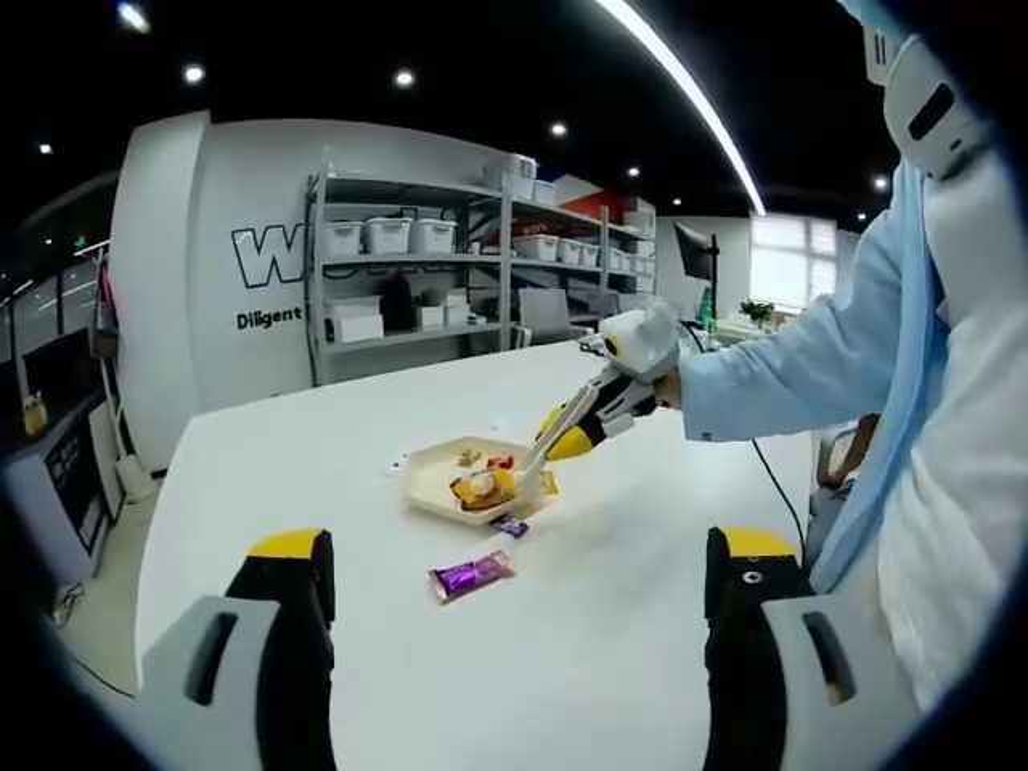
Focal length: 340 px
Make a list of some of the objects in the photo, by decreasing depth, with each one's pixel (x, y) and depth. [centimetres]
- white storage bin: [638, 248], 479.3 cm
- white storage bin: [643, 222], 462.4 cm
- white storage bin: [590, 252], 359.4 cm
- white storage bin: [569, 251], 331.6 cm
- green potted plant: [760, 314], 330.9 cm
- white storage bin: [543, 248], 305.8 cm
- grey chair: [545, 318], 297.6 cm
- white storage bin: [545, 193], 292.7 cm
- white storage bin: [455, 315], 271.6 cm
- white storage bin: [429, 317], 259.7 cm
- white storage bin: [514, 172], 258.2 cm
- grey metal shelf: [391, 339], 215.0 cm
- white storage bin: [428, 235], 213.8 cm
- white storage bin: [370, 326], 205.7 cm
- black monitor: [699, 254], 204.8 cm
- white storage bin: [383, 235], 193.9 cm
- grey metal shelf: [362, 261], 188.4 cm
- white storage bin: [342, 238], 182.5 cm
- beige tray: [431, 471], 52.2 cm
- purple candy bar: [452, 583], 29.8 cm

